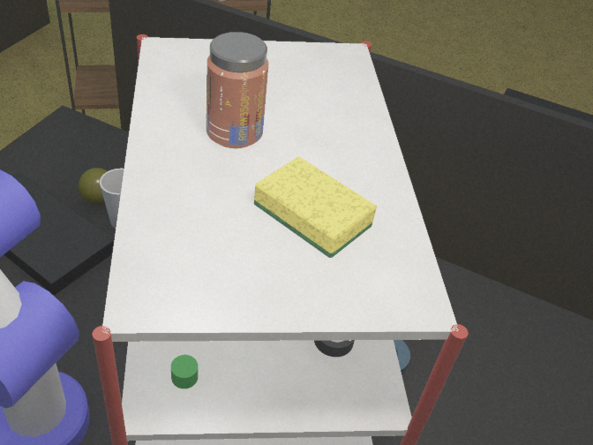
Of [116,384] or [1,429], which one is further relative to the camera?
[1,429]

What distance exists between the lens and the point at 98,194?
1169mm

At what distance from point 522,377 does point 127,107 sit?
1.082 m

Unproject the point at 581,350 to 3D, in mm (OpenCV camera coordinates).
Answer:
(447, 202, 1090)

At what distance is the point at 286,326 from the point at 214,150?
0.256m

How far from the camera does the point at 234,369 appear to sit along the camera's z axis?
772 mm

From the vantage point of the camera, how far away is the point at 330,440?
91.8cm

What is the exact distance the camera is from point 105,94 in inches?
79.21

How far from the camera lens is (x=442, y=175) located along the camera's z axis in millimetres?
1338

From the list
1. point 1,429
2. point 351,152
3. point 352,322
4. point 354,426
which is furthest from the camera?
point 1,429

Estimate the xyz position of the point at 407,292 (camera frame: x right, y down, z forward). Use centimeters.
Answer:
(10.4, 6.6, 64.5)

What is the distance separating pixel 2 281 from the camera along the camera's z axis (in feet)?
2.424

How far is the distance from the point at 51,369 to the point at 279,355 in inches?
10.86

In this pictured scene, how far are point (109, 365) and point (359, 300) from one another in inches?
9.25

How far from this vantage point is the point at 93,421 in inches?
35.85

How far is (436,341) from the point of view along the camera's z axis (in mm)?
1073

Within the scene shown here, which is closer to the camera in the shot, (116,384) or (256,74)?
(116,384)

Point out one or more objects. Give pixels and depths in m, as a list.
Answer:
- cylinder [184,372]: 0.736 m
- jar [236,89]: 0.711 m
- sponge [314,206]: 0.674 m
- ball [92,186]: 1.163 m
